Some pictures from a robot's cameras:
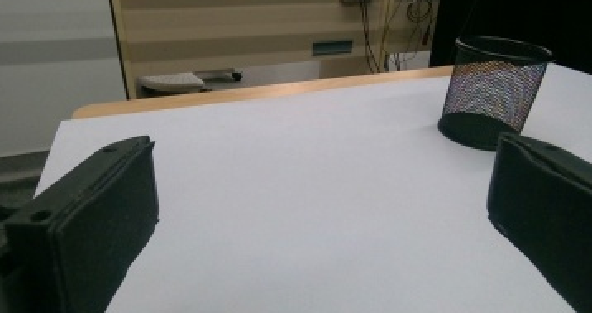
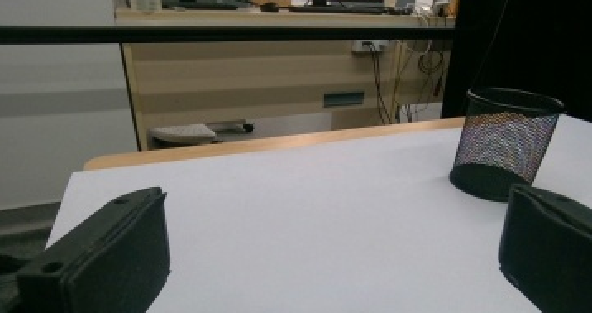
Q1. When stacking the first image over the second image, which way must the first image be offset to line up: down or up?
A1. Down.

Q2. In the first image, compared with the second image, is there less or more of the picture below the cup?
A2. More.

